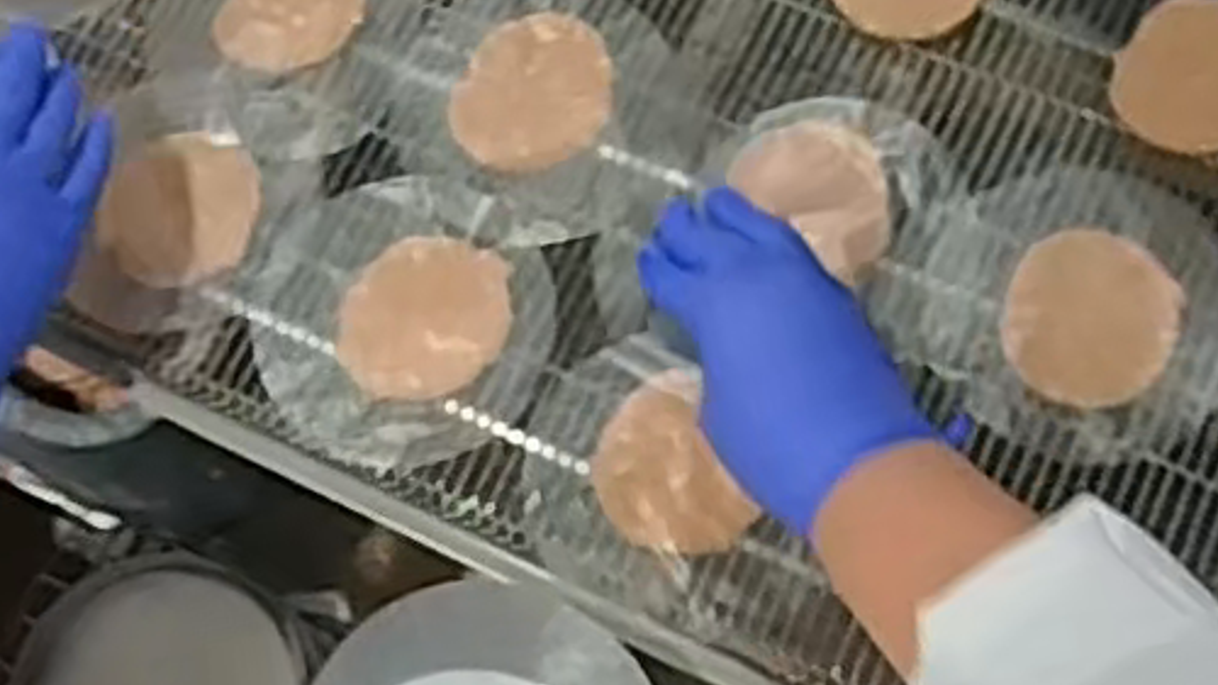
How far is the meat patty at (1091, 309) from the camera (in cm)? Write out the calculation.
Opposite edges: (999, 320), (1183, 320)
Actual span ≈ 7.2 cm
Span in the image = 1183 − 999 = 184 px
Focal length ≈ 1610 px
Distance = focal length × actual span / span in the image = 1610 × 7.2 / 184 = 63.0 cm
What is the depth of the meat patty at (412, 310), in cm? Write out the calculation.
Opposite edges: (337, 322), (513, 322)
Actual span ≈ 7.2 cm
Span in the image = 513 − 337 = 176 px
Distance = focal length × actual span / span in the image = 1610 × 7.2 / 176 = 65.9 cm
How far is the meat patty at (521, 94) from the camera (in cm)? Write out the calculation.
Opposite edges: (448, 97), (614, 97)
Actual span ≈ 7.1 cm
Span in the image = 614 − 448 = 166 px
Distance = focal length × actual span / span in the image = 1610 × 7.1 / 166 = 68.9 cm
